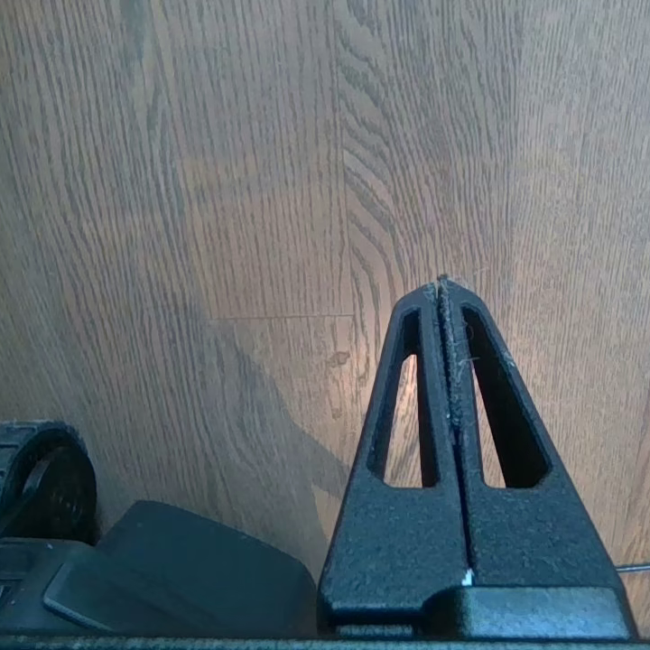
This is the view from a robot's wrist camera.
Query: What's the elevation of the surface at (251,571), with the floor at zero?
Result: Around 7.1 centimetres.
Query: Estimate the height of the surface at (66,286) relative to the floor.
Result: Around 0.0 centimetres.
